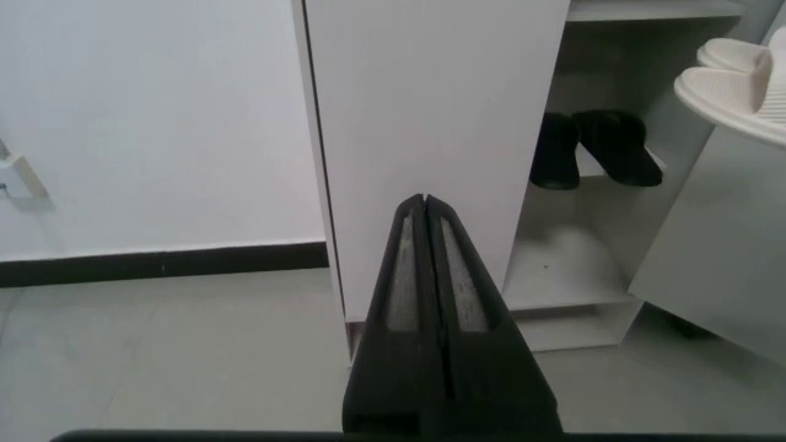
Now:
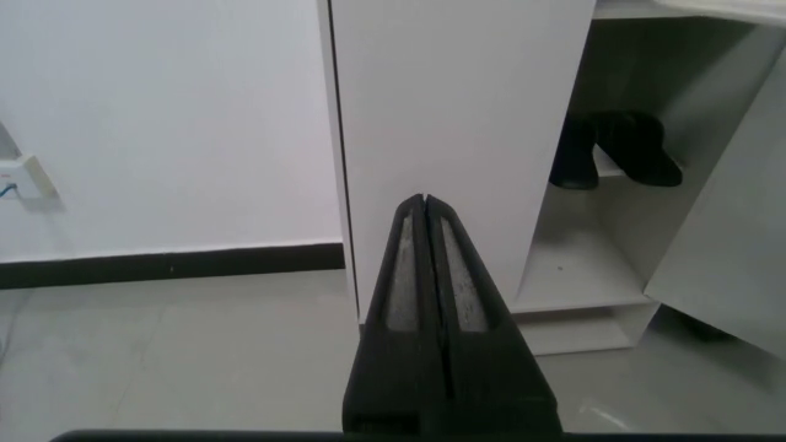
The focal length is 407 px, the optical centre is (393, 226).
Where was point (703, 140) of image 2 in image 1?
[682, 140]
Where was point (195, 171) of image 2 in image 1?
[185, 170]
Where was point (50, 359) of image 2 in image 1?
[42, 357]
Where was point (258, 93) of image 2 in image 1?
[246, 94]
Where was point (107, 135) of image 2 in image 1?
[96, 135]
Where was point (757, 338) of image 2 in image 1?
[736, 335]
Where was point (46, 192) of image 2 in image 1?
[36, 191]
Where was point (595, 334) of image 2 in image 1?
[581, 332]
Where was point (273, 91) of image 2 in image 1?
[260, 91]
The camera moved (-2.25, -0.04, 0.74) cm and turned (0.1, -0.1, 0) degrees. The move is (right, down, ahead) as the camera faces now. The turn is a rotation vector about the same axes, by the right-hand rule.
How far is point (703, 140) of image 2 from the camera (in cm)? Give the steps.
Same point in image 1: (682, 140)
Lens distortion: small
Corrected for the turn = (682, 140) rotated by (-0.1, 0.1, 0) degrees = (683, 141)
Shift in x = 683 - 703 = -20 px
Pixels from centre = 683 - 393 = 290 px
Depth = (focal length · move right - pixels from centre · move ahead) / shift = (407 · (-2.25) - 290 · 0.74) / (-20) = (-915.75 - 214.6) / (-20) = -1130.35 / (-20) = 56.5 cm
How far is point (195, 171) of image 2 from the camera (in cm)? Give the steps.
Same point in image 1: (185, 170)
Lens distortion: small
Corrected for the turn = (185, 170) rotated by (-0.1, 0.1, 0) degrees = (186, 171)
Shift in x = 186 - 195 = -9 px, too small to triangulate
Estimated depth ≈ 76.0 cm
